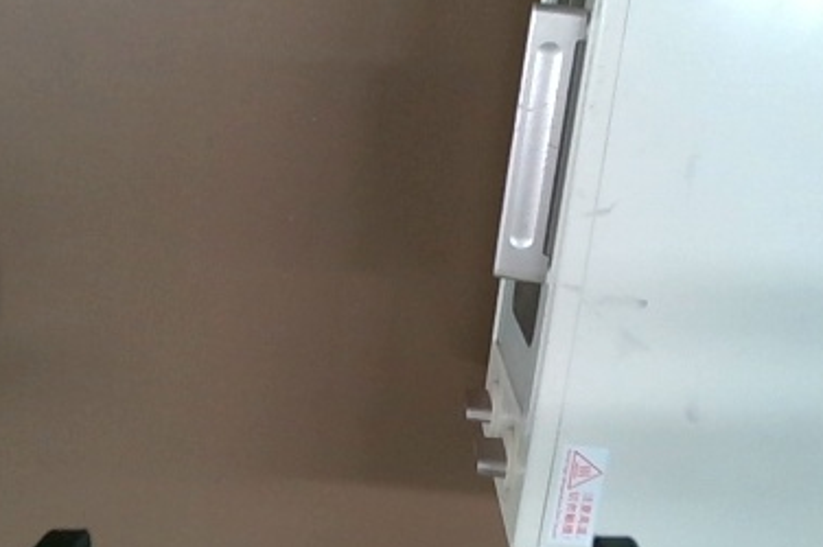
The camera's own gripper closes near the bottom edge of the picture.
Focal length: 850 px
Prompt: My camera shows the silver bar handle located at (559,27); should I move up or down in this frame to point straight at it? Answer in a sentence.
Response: In the wrist camera image, pointing straight at the silver bar handle located at (559,27) requires the gripper to move up.

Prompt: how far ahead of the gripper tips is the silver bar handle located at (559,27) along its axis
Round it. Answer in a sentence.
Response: Looking down the gripper's axis, the fingertips are behind the silver bar handle located at (559,27) by 26 cm.

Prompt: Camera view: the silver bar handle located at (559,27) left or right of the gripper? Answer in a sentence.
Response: Relative to the gripper, the silver bar handle located at (559,27) is on the right.

